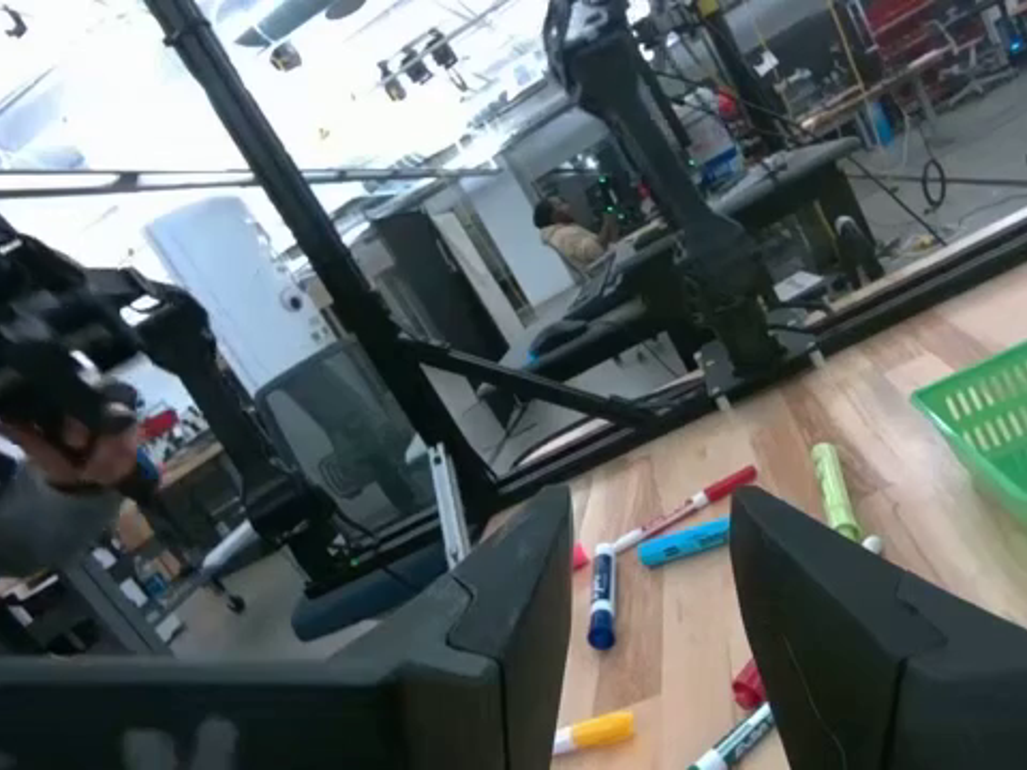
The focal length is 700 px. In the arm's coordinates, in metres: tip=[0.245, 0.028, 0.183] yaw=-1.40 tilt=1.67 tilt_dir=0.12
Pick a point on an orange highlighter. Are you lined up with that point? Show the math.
Orange highlighter: at (604, 730)
Spot straight below the gripper: below the picture
Gap right in the picture ≈ -0.100 m
Gap up in the picture ≈ 0.219 m
Picture right, in the arm's axes = (cos(yaw), sin(yaw)) = (cos(-1.40), sin(-1.40)) = (0.170, -0.985)
Picture up, in the arm's axes = (-sin(yaw), cos(yaw)) = (0.985, 0.170)
Move = gap right · picture right + gap up · picture up = -0.100 · (0.170, -0.985) + 0.219 · (0.985, 0.170) = (0.199, 0.136) m
Goal = tip + move = (0.245, 0.028) + (0.199, 0.136) = (0.444, 0.164) m
Distance to move = √(0.199² + 0.136²) = 0.241 m
Lined up (within 0.02 m)? 0.241 ≥ 0.02, so no
